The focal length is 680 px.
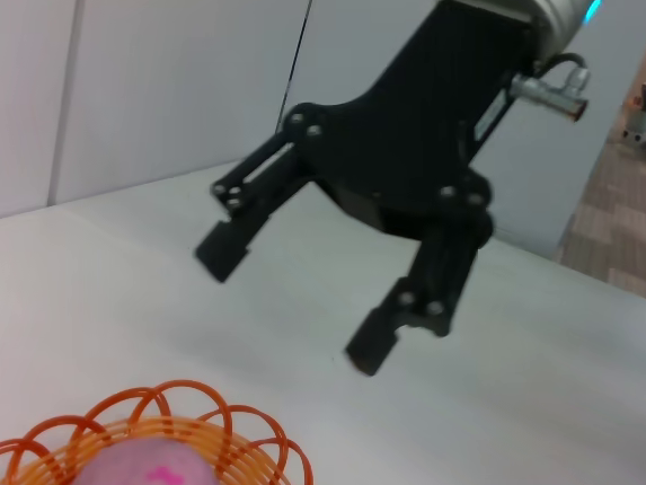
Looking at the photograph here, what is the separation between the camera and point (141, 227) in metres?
0.582

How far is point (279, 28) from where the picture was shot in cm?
79.3

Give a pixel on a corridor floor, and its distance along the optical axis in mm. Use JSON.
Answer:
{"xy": [638, 232], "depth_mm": 3091}

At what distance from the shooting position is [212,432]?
32.5 centimetres

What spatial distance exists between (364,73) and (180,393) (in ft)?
1.848

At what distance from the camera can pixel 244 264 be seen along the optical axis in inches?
22.48

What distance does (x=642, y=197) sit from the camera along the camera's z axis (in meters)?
3.819

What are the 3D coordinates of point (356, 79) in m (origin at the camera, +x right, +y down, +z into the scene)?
(0.042, -0.204, 0.857)

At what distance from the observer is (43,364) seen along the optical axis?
15.01 inches

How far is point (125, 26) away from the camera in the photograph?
557 millimetres

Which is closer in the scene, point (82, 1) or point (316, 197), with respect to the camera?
point (82, 1)

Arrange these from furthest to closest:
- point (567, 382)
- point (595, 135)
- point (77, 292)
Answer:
point (595, 135)
point (567, 382)
point (77, 292)

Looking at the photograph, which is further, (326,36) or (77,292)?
(326,36)

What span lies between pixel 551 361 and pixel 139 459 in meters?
0.396

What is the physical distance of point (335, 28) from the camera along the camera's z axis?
2.789ft

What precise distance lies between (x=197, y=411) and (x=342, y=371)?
0.113 metres

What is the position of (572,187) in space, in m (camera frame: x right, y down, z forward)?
(0.292, -0.064, 0.807)

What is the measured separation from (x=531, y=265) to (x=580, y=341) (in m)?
0.174
